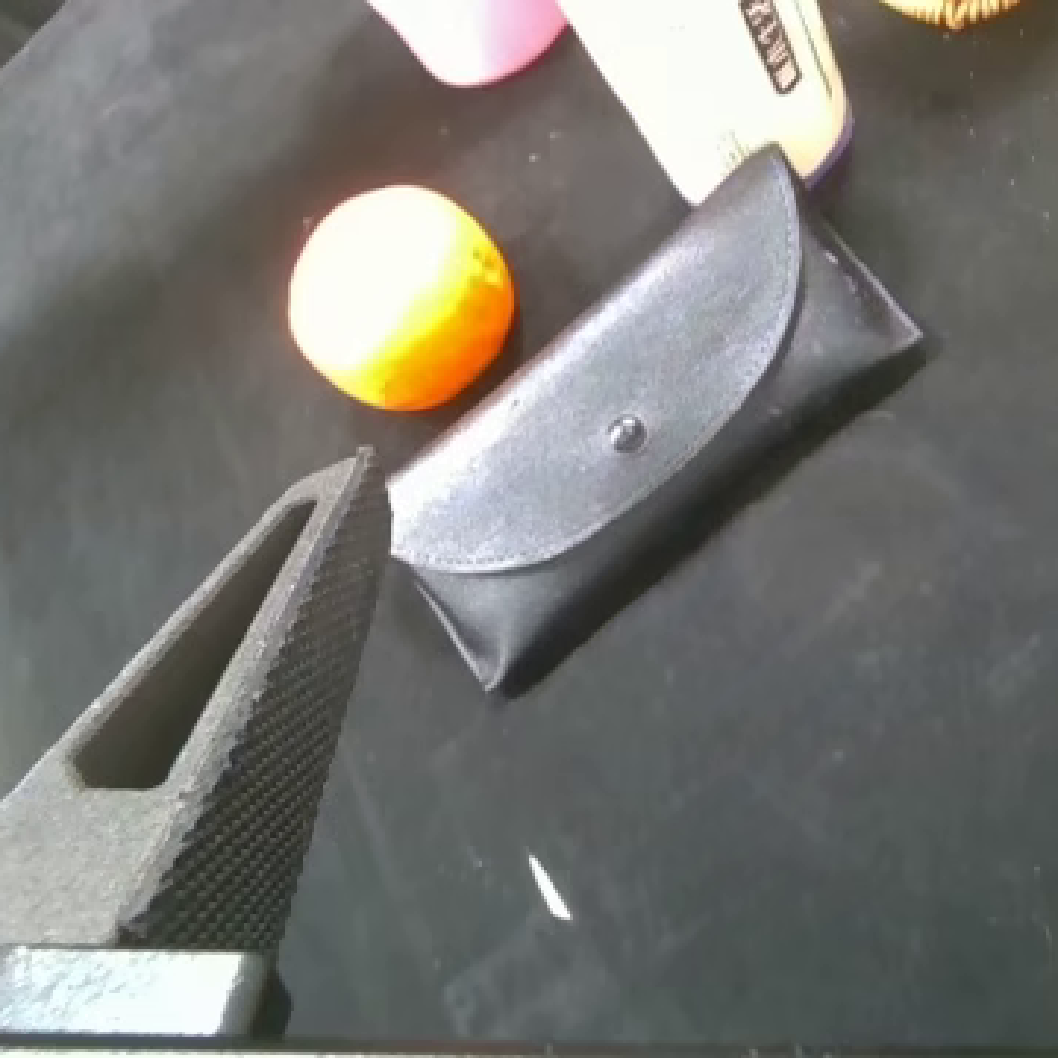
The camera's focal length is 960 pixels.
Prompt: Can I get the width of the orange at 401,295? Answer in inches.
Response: about 2.9 inches

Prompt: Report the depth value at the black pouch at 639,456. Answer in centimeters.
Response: about 26.3 centimeters

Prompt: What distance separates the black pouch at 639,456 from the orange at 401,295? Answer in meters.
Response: about 0.104 meters

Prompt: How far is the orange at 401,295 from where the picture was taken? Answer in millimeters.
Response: about 305 millimeters

